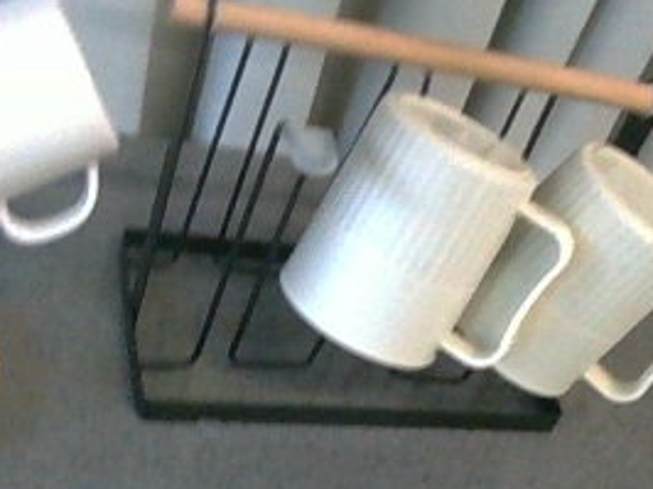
Relative to the camera, the surface at (x=573, y=15) is deeper than the surface at (x=416, y=382) by 0.112 metres.
Along the camera's viewing axis, the surface at (x=521, y=480) is 0.492 metres out.
Measured from the camera, the surface at (x=283, y=3) is 0.599 metres away.
distance from the surface at (x=573, y=15) to the surface at (x=416, y=382) is roughly 0.269 metres
The estimated depth of the surface at (x=138, y=160) from the camera is 0.620 metres.
